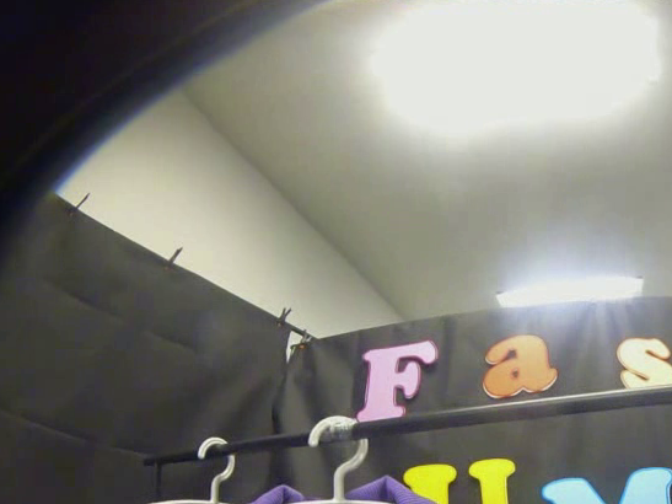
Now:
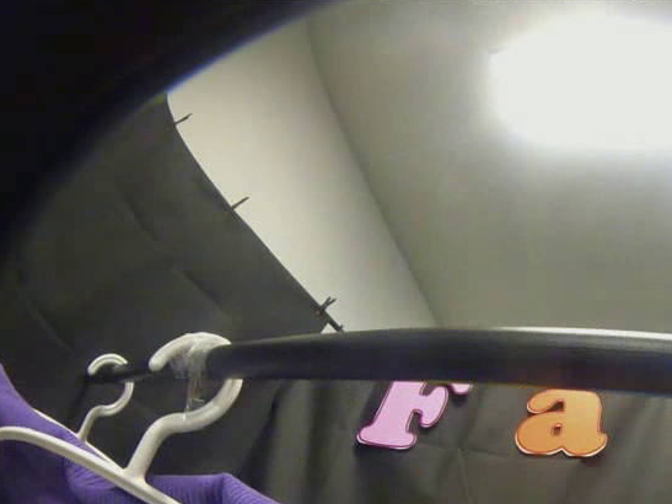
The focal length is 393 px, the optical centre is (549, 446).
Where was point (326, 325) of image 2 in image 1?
[290, 333]
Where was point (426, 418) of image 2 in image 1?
[408, 390]
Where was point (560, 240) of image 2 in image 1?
[470, 193]
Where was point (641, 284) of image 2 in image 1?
[557, 215]
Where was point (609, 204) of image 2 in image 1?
[509, 153]
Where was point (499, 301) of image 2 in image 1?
[427, 258]
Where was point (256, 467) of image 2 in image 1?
[279, 471]
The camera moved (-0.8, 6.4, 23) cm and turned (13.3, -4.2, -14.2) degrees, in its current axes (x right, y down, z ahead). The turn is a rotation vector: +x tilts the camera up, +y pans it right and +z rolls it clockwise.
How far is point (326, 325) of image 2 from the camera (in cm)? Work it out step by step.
Match in image 1: (290, 333)
Lens distortion: too large to triangulate
Depth ≈ 126.0 cm
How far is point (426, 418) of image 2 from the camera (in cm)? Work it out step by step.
Match in image 1: (408, 390)
Lens distortion: too large to triangulate
Depth ≈ 100.1 cm
